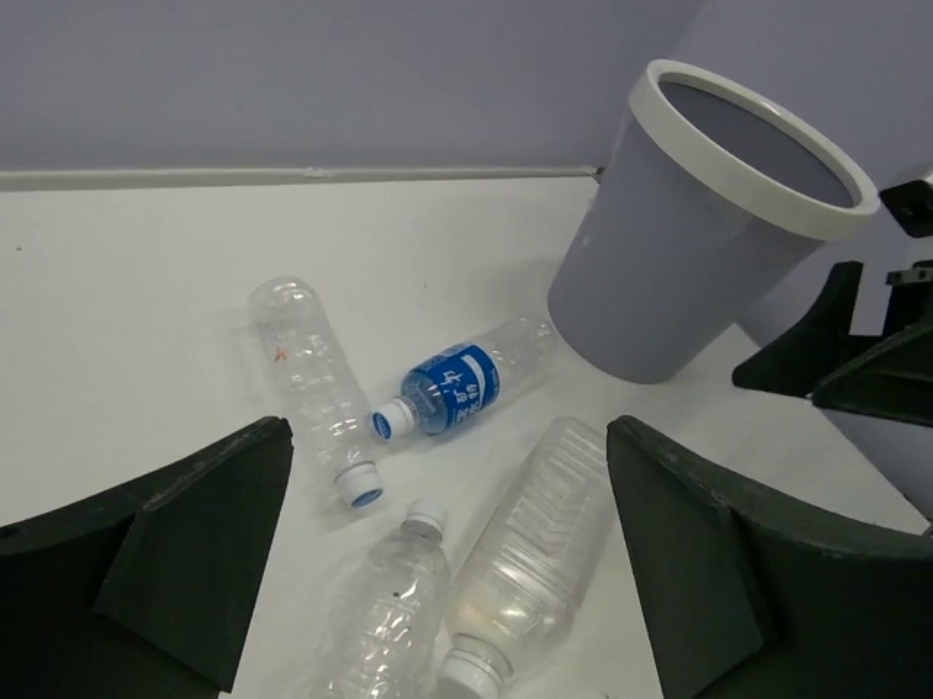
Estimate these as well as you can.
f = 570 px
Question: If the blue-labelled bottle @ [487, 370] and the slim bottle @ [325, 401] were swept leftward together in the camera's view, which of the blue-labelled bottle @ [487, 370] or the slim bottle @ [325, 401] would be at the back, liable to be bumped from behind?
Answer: the blue-labelled bottle

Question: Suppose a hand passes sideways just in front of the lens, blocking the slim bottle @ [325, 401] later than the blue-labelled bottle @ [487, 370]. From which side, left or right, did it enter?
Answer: right

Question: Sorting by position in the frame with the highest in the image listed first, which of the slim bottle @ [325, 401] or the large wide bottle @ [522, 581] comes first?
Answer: the slim bottle

